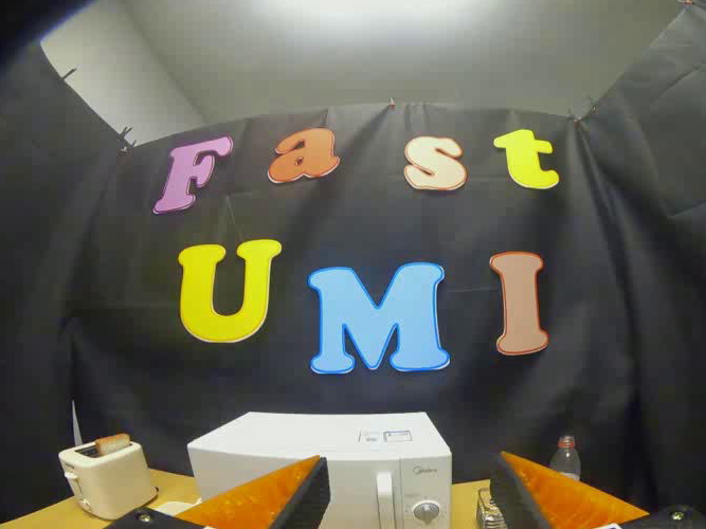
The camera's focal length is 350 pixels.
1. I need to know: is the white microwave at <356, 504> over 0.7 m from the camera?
Nope.
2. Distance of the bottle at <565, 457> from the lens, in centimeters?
Looks like 38.7 cm.
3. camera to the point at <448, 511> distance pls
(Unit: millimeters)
Looks like 340 mm.
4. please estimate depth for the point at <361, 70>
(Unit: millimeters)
The camera is 1901 mm from the point at <361, 70>.
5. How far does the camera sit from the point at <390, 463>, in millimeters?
Its depth is about 370 mm.
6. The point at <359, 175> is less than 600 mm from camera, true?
Nope.
